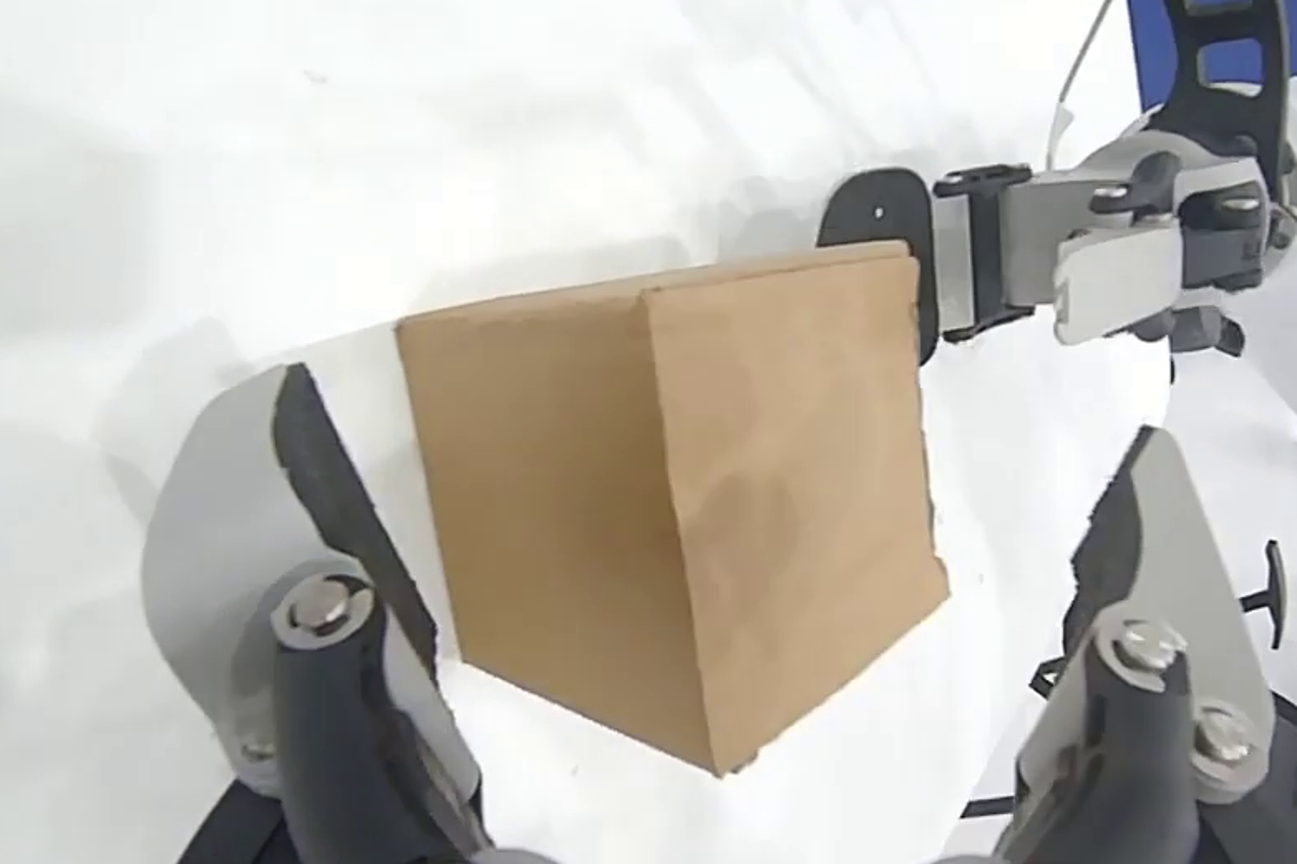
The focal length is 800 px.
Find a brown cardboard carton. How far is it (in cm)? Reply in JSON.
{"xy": [675, 476], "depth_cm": 12.1}
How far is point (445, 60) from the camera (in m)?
0.18
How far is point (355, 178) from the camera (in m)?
0.16
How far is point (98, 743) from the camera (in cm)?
13.0
